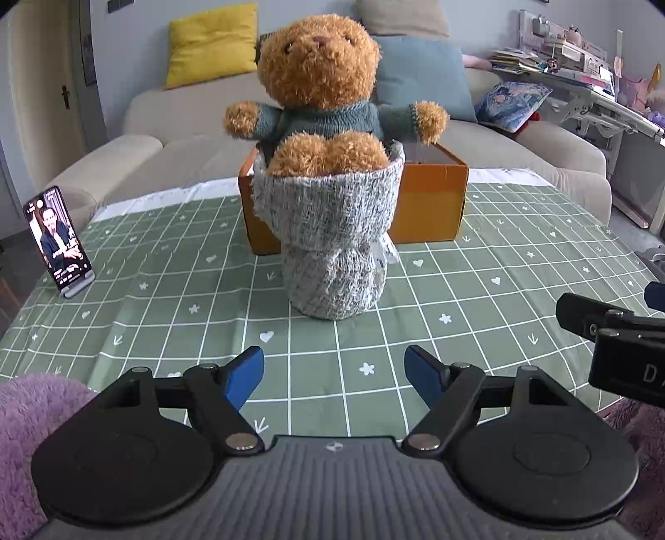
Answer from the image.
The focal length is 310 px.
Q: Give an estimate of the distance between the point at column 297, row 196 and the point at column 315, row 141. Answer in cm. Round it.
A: Estimated: 4 cm.
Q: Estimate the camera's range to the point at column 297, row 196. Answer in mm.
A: Looks like 215 mm.
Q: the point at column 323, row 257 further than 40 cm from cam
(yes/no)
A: no
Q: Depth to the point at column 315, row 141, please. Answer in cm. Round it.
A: Around 21 cm.
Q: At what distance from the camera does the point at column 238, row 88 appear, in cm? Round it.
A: The depth is 111 cm.
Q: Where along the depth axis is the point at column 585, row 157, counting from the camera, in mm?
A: It's 778 mm away.
